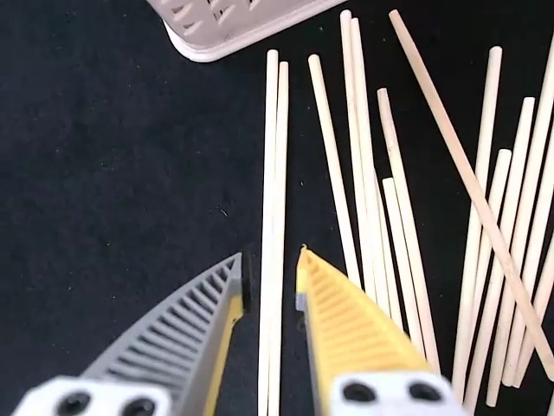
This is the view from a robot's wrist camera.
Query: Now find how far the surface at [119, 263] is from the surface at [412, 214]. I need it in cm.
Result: 15.3 cm.
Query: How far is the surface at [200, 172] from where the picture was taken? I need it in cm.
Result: 20.4 cm.
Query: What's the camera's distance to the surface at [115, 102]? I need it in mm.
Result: 207 mm.
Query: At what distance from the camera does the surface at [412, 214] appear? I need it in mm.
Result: 198 mm.
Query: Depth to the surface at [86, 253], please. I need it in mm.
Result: 210 mm.
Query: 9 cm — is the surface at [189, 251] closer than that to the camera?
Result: No.
